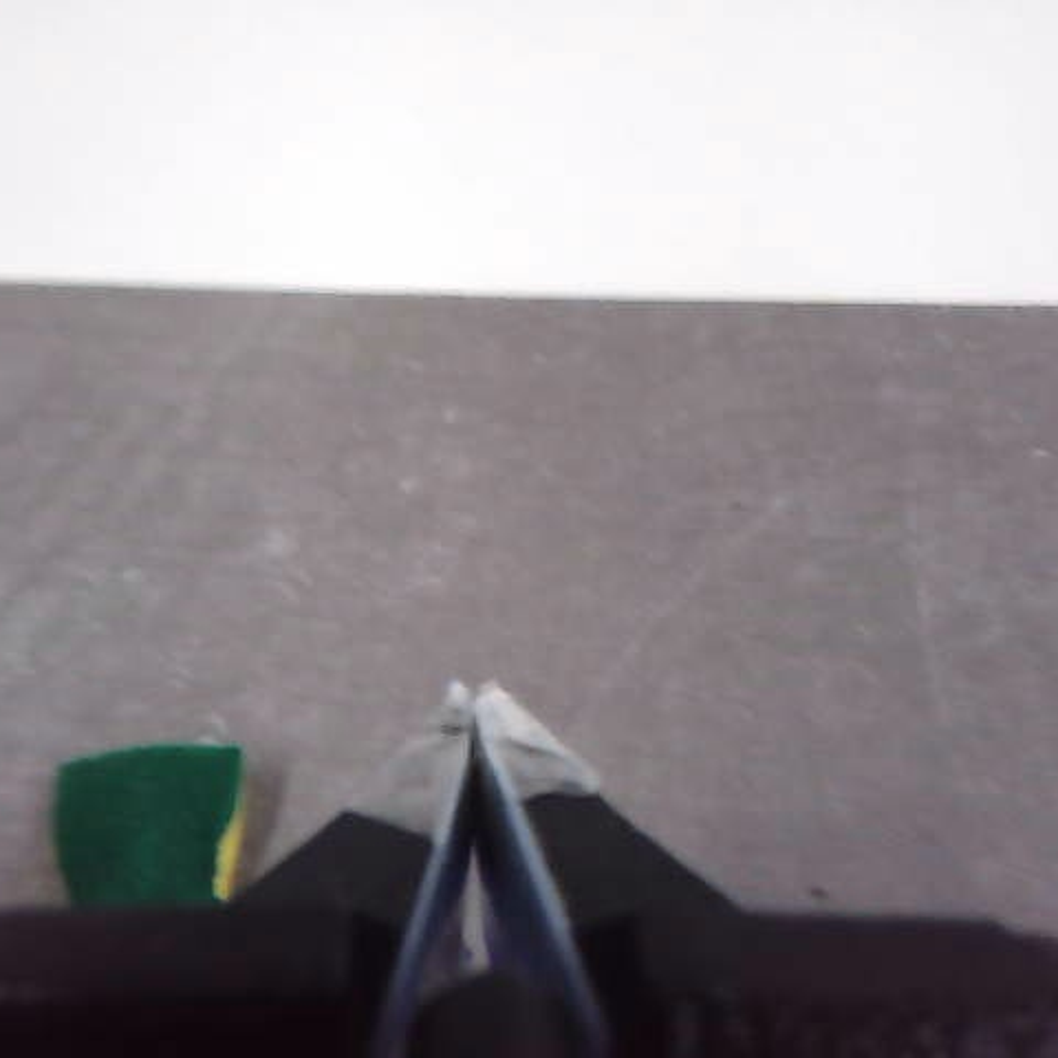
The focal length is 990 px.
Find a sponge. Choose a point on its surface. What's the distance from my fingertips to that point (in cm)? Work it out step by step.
Where the fingertips would meet: at (474, 718), depth ≈ 13.4 cm
Sponge: at (148, 823), depth ≈ 34.5 cm
Forward = object depth - fingertip depth = 34.5 - 13.4 = 21.1 cm
Right of the fingertips ≈ -11.3 cm
Down from the fingertips ≈ 7.7 cm
Distance = √(forward² + right² + down²) = √(21.1² + (-11.3)² + 7.7²) = 25.1 cm
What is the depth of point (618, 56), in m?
0.69
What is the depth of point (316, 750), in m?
0.41
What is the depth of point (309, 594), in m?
0.50
